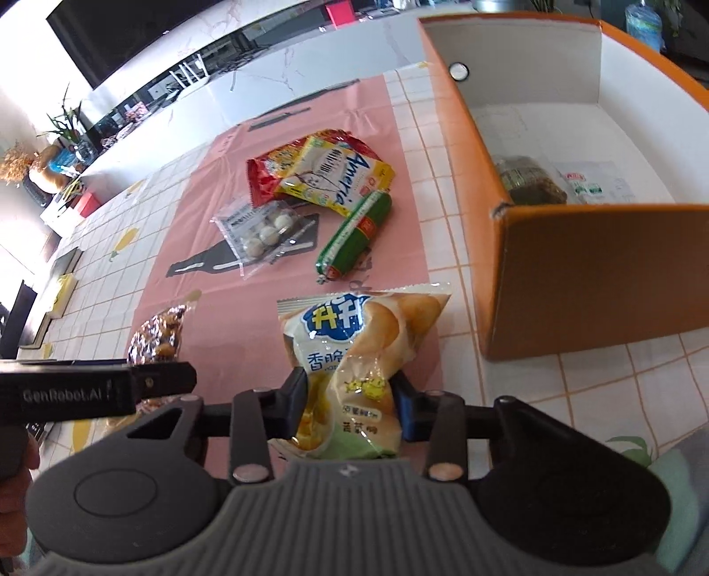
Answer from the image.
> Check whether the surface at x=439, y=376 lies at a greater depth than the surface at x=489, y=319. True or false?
True
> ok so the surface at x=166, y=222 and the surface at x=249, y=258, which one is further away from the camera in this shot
surface at x=166, y=222
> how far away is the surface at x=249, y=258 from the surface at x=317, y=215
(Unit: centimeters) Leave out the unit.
7.0
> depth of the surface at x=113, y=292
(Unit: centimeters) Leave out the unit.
34.3
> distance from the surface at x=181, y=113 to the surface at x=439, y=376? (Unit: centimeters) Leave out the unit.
182.8
